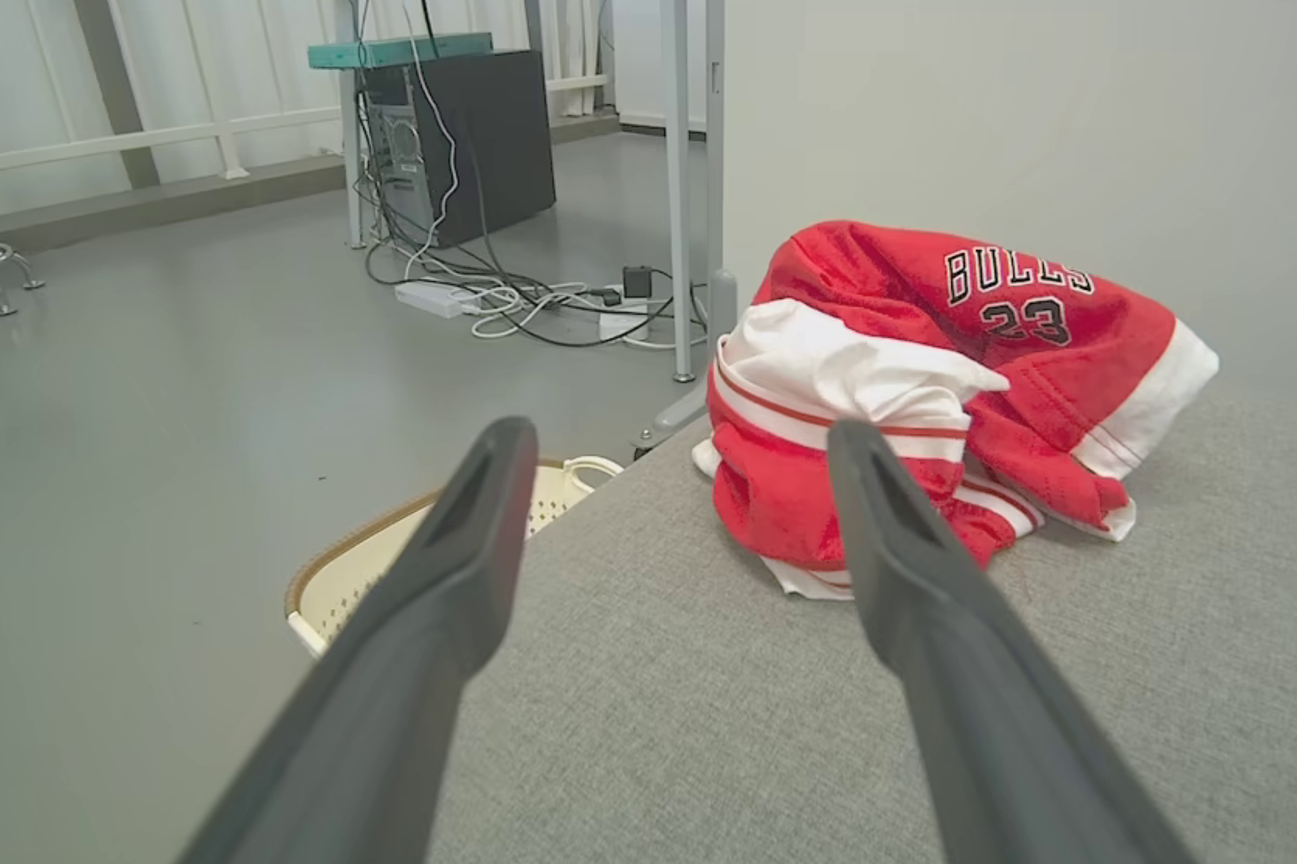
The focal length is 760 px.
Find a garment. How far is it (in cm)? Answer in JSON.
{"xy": [1020, 369], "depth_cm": 33.2}
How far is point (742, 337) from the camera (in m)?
0.359
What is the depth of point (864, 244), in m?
0.361
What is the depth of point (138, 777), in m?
0.688
